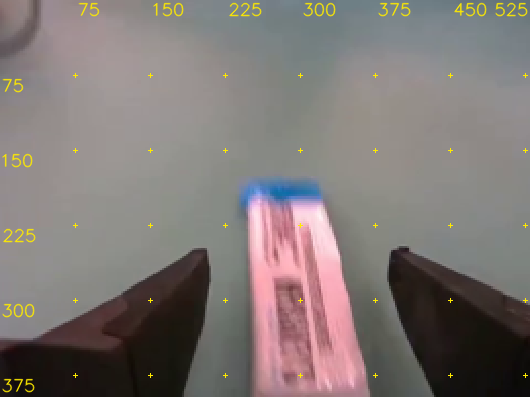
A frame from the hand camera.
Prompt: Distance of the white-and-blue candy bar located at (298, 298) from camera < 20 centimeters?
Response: yes

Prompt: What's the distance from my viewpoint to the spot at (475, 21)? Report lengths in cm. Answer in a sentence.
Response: The depth of the spot at (475, 21) is 34.9 centimeters.

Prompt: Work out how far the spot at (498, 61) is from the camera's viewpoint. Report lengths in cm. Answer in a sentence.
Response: The z-distance from the camera to the spot at (498, 61) is 28.3 centimeters.

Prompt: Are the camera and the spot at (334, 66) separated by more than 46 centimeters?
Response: no

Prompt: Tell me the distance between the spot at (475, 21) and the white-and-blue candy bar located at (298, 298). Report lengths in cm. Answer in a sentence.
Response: The estimated distance from the white-and-blue candy bar located at (298, 298) to the spot at (475, 21) is 37.0 centimeters.

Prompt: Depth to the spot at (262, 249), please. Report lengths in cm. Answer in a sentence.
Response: The z-distance from the camera to the spot at (262, 249) is 12.5 centimeters.

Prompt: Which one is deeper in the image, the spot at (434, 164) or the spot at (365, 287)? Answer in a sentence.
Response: Seen from the camera, of the spot at (365, 287) and the spot at (434, 164) the further one is the spot at (434, 164).

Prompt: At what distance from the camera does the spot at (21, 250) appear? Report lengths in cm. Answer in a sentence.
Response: Along the camera's viewing axis, the spot at (21, 250) is 12.9 centimeters out.

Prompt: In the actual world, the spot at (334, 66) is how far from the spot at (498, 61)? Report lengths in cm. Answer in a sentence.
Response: The distance from the spot at (334, 66) to the spot at (498, 61) is 14.2 centimeters.

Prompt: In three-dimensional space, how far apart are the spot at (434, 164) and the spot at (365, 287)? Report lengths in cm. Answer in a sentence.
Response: The distance from the spot at (434, 164) to the spot at (365, 287) is 9.0 centimeters.

